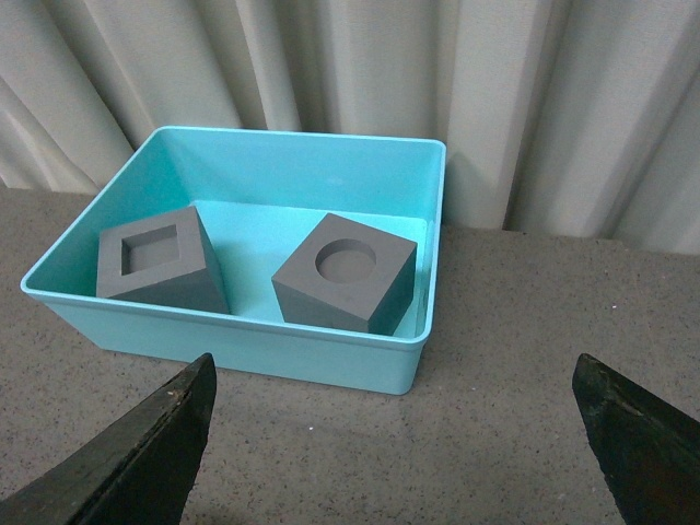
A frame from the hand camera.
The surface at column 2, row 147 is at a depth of 57.0 cm.
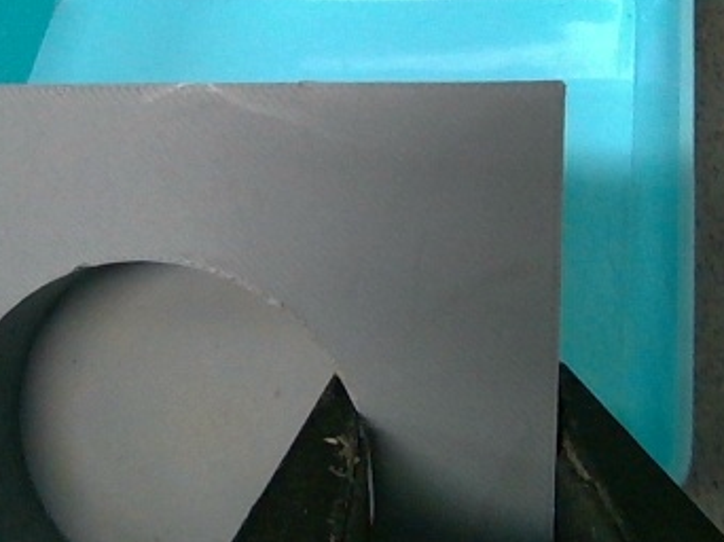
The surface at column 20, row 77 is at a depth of 42.5 cm.
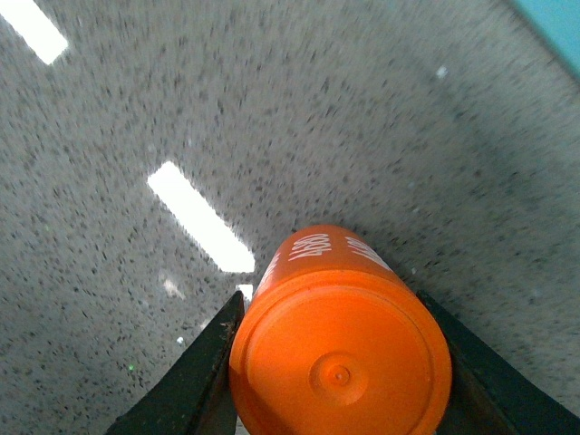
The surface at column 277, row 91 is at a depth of 16.5 cm.
